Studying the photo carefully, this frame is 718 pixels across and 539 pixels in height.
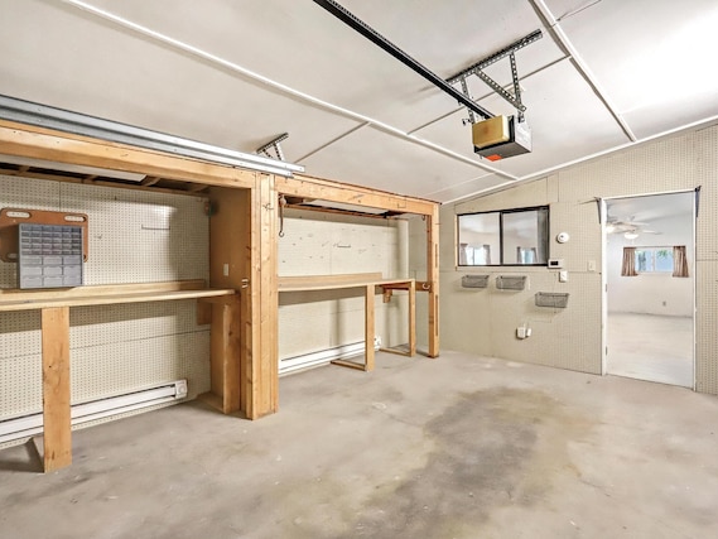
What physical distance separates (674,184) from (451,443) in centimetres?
352

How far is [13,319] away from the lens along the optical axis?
105 inches

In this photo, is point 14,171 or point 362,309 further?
point 362,309

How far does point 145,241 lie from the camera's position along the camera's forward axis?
129 inches

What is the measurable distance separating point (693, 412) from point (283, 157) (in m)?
4.16

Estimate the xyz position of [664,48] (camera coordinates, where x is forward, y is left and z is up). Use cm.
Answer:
(209, -184, 133)

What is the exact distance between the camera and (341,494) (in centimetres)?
201

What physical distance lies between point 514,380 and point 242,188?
3430mm

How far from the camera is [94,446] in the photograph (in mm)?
2618

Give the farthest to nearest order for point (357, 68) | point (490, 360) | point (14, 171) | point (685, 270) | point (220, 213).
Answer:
point (685, 270) → point (490, 360) → point (220, 213) → point (14, 171) → point (357, 68)

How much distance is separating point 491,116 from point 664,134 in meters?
2.50

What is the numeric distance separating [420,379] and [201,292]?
8.15 ft

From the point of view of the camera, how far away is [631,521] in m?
1.72

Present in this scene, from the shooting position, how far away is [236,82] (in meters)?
2.03

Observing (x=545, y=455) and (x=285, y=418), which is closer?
(x=545, y=455)

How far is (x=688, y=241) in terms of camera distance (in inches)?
333

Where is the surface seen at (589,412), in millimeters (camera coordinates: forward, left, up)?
(3050, -2019, -1244)

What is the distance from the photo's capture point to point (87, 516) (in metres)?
1.89

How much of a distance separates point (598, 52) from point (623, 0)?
42cm

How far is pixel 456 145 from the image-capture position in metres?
3.23

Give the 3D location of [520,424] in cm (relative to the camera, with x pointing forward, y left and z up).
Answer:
(283, -130, -125)

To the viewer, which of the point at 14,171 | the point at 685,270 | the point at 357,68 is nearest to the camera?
the point at 357,68
